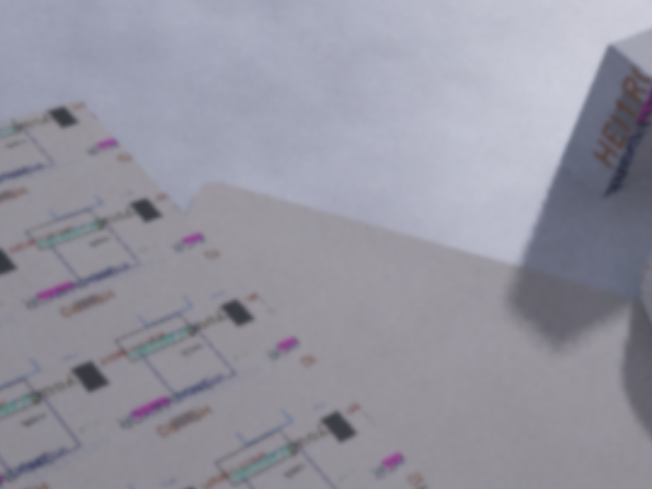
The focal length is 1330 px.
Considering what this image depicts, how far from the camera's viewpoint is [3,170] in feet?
1.731

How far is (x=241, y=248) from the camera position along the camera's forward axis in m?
0.555

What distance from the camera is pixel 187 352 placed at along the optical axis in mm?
479

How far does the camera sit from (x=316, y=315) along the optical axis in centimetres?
53.5
